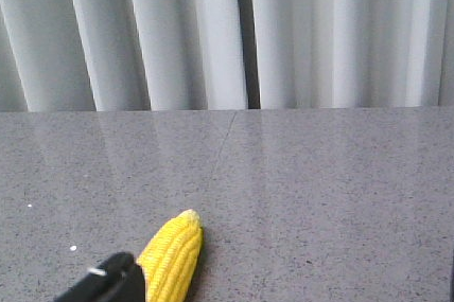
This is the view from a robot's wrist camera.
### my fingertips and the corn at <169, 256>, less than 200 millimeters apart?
No.

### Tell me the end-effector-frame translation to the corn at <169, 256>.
105 millimeters left, then 166 millimeters down, then 270 millimeters forward.

